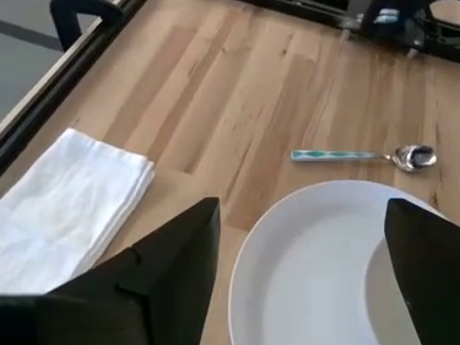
Right or left: which direction should I push the plate near [303, 323] to close its gap with the photo's centre line?
left
Would you be wrong to say the plate near [303, 323] is in neither the centre nor the right of the picture?
yes
